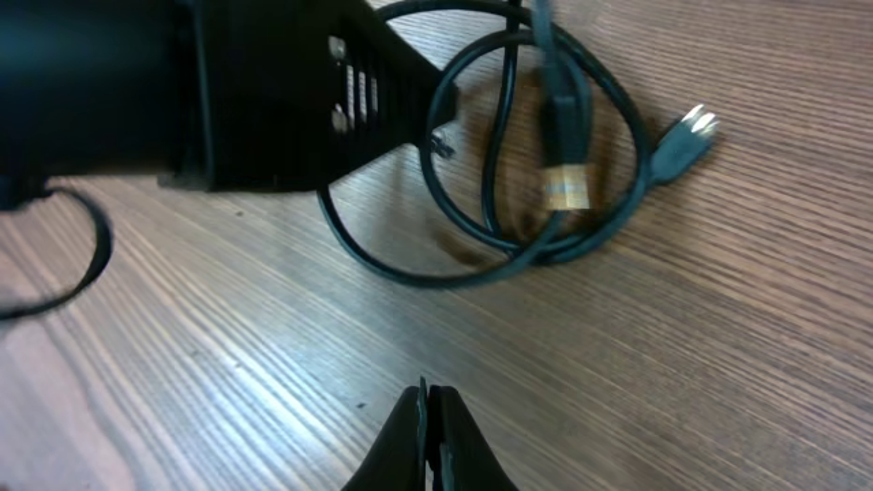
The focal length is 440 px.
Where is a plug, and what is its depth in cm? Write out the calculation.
Pixel: (689, 138)
Edge pixels: (652, 176), (714, 115)
Apparent size = √((714 − 652)² + (176 − 115)²) = 87 px
Real size ≈ 3.2 cm
Depth = focal length × real size / apparent size = 440 × 3.2 / 87 = 16.2 cm
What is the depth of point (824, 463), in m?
0.136
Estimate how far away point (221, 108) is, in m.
0.103
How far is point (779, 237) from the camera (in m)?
0.148
